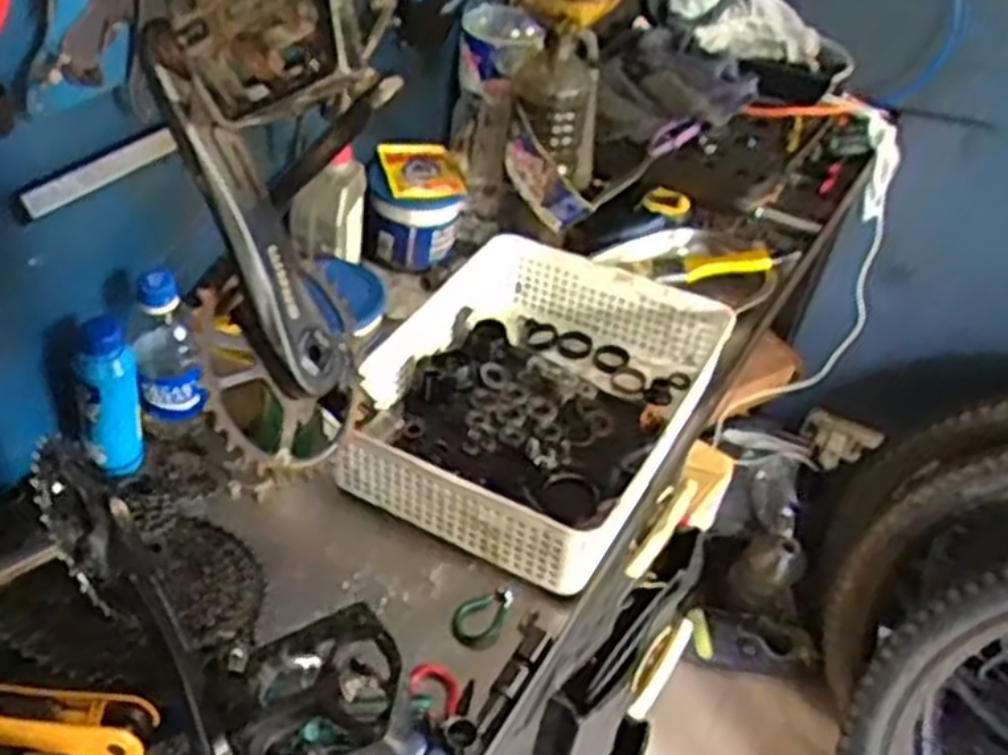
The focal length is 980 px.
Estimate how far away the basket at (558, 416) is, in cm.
88.2
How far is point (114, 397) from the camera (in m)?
0.787
